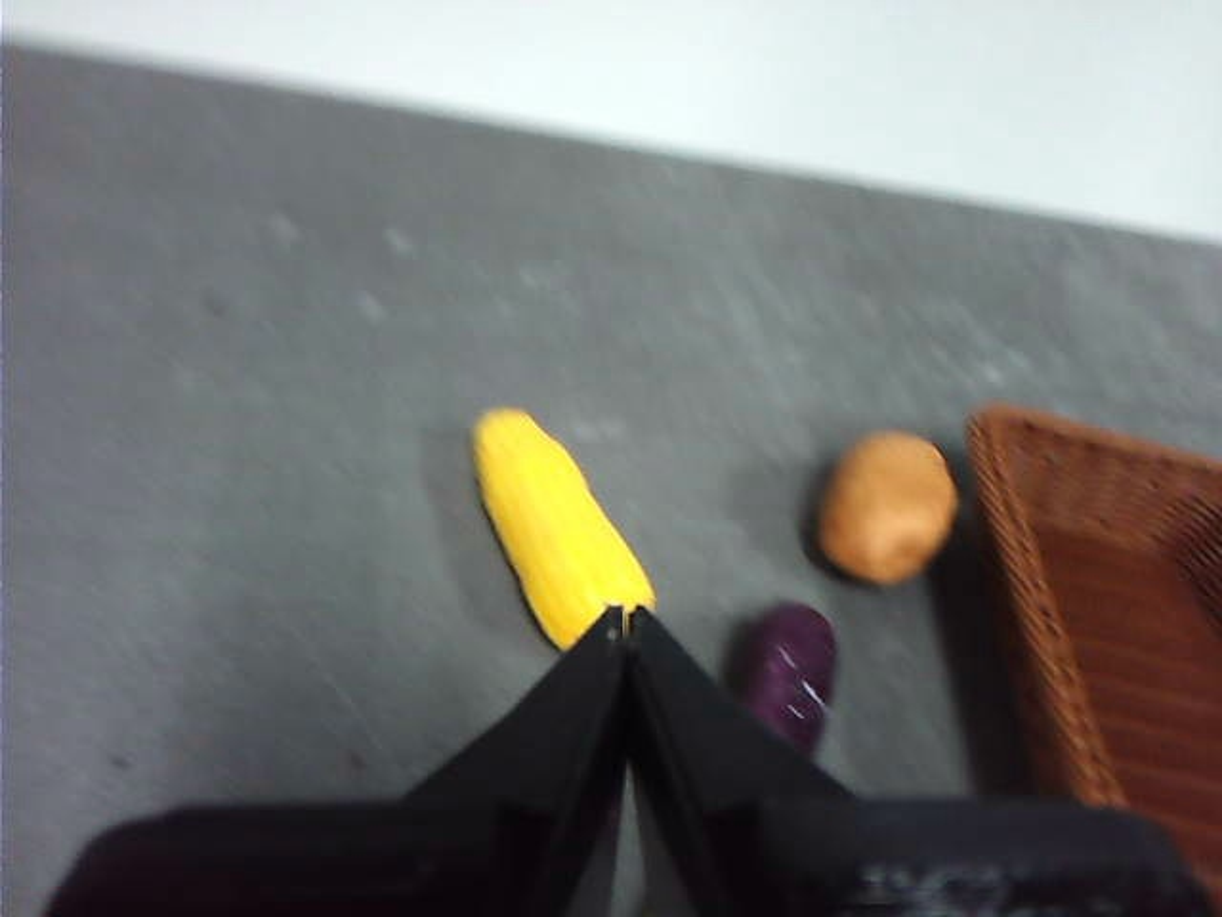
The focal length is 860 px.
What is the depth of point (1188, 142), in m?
0.836
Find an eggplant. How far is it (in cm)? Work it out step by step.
Location: (787, 673)
Opposite edges: (742, 661), (832, 687)
Size in pixels = sqrt((832 - 742)^2 + (687 - 661)^2) = 94 px
Real size ≈ 3.5 cm
Distance from the camera = focal length * real size / size in pixels = 860 * 3.5 / 94 = 32.0 cm
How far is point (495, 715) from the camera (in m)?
0.328
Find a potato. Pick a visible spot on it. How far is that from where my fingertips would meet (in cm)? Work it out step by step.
Where the fingertips would meet: pixel (624, 634), depth ≈ 13.3 cm
Potato: pixel (888, 505), depth ≈ 39.7 cm
Ahead = object depth - fingertip depth = 39.7 - 13.3 = 26.4 cm
Right of the fingertips ≈ 12.0 cm
Down from the fingertips ≈ -0.6 cm
Distance = sqrt(ahead^2 + right^2 + down^2) = sqrt(26.4^2 + 12.0^2 + (-0.6)^2) = 29.0 cm
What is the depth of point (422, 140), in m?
0.623
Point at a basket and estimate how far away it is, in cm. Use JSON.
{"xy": [1108, 612], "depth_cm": 45.7}
